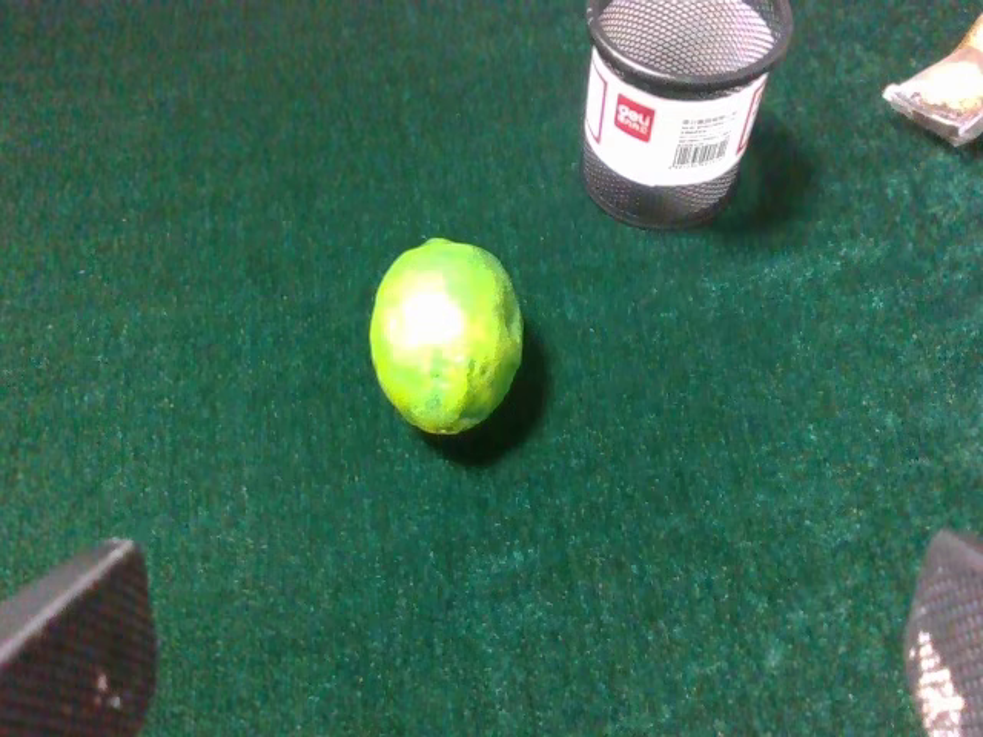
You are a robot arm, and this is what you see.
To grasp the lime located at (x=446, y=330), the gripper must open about 61 mm.
